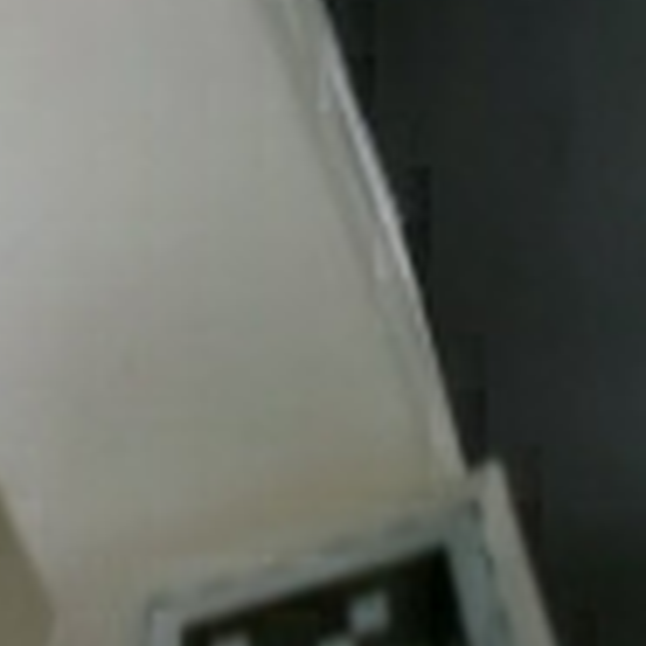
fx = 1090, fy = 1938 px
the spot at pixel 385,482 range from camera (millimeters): 88
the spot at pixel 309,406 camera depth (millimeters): 86
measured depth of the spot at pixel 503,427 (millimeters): 199
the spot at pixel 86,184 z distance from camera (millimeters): 82
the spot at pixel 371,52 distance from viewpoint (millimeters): 184
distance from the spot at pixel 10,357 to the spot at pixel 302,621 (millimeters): 26
